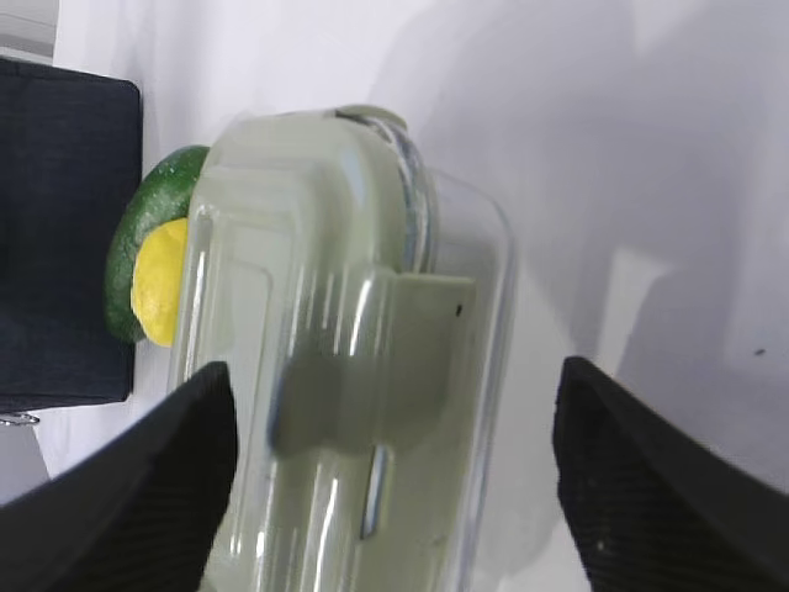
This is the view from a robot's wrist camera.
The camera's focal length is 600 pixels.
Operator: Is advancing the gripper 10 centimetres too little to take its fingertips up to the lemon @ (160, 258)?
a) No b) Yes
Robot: b
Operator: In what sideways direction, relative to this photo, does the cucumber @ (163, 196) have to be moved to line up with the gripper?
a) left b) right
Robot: b
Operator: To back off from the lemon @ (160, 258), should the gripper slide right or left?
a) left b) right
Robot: b
